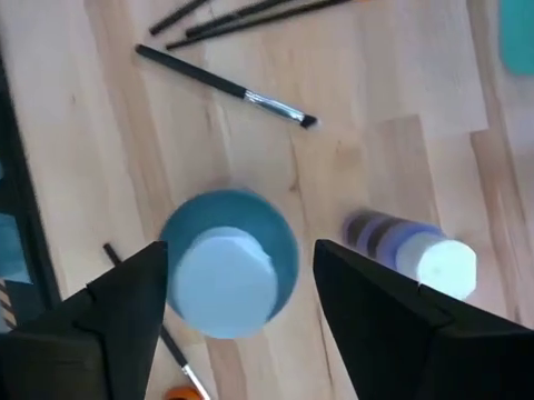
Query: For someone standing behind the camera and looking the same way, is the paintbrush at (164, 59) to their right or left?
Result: left
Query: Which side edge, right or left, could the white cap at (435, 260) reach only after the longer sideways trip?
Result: left
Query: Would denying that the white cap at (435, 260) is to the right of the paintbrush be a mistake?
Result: yes
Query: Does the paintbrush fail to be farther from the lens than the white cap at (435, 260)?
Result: no
